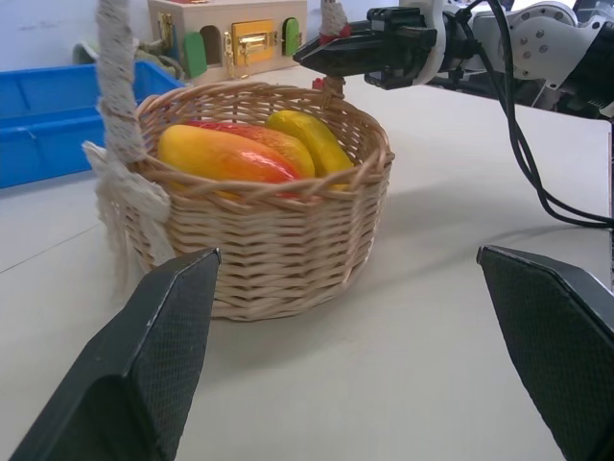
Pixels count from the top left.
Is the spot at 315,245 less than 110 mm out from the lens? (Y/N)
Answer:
N.
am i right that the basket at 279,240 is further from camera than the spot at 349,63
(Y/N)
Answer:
N.
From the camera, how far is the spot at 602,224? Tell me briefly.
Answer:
Maybe 361 mm.
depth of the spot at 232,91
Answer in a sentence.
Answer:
The depth is 335 mm.
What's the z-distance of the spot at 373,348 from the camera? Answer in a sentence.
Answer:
It's roughly 237 mm from the lens.
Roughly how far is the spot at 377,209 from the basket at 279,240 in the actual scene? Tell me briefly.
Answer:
Around 76 mm.
